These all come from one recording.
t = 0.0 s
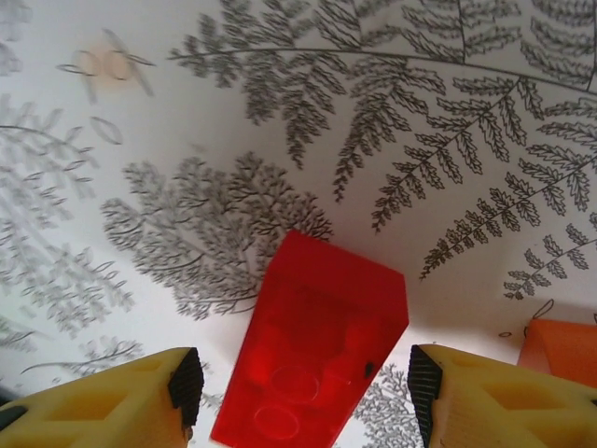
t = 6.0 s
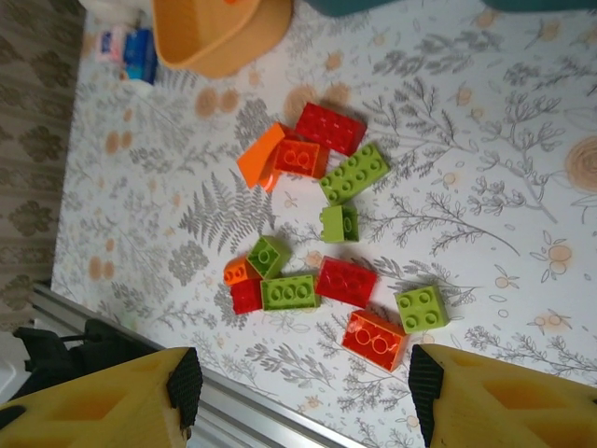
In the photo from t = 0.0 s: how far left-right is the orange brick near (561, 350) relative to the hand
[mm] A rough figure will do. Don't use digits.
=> right: sixty-two millimetres
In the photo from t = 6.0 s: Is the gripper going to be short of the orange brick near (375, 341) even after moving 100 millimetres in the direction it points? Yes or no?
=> yes
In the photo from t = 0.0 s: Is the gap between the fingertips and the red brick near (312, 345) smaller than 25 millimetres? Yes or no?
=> yes
